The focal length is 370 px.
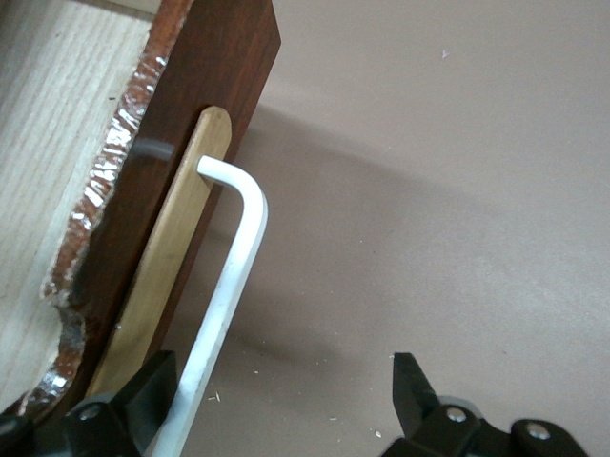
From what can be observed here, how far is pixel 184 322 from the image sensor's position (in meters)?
0.283

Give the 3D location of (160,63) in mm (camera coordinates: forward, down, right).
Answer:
(117, -54, -47)

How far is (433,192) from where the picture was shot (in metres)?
0.271

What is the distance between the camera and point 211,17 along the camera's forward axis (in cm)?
13.3

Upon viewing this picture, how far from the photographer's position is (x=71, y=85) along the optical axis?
207 mm

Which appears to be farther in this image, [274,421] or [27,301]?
[274,421]

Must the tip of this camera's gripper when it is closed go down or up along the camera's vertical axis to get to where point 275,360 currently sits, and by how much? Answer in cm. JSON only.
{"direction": "down", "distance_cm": 3.1}

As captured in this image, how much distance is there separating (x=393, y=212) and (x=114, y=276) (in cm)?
19.9

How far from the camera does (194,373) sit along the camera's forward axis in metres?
0.134

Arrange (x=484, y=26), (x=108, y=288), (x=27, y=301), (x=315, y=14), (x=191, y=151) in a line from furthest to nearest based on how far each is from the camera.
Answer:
1. (x=315, y=14)
2. (x=484, y=26)
3. (x=27, y=301)
4. (x=191, y=151)
5. (x=108, y=288)

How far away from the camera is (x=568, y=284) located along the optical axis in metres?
0.249

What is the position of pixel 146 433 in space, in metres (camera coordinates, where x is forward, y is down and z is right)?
(0.122, 0.067, -0.054)

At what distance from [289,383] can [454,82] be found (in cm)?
25.7

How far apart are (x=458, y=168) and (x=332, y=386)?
183 millimetres

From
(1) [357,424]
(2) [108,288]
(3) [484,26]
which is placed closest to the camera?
(2) [108,288]

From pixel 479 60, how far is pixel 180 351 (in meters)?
0.318

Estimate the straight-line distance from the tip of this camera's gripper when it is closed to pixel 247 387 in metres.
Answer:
0.123

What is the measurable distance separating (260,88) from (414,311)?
179 millimetres

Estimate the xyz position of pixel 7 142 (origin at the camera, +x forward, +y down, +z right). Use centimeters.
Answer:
(20.7, -5.1, -17.0)

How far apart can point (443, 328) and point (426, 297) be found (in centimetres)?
2.4

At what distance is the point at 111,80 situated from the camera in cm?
20.5

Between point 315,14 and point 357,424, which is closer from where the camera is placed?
point 357,424

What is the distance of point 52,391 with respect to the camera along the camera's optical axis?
0.113 m

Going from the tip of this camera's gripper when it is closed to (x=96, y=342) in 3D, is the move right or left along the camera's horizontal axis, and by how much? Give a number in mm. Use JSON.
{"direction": "left", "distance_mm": 61}

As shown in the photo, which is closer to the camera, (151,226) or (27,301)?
(151,226)

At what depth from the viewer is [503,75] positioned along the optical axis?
0.903ft

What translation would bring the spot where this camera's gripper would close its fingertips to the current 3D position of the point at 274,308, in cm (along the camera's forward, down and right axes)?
(11.1, -0.5, -1.5)
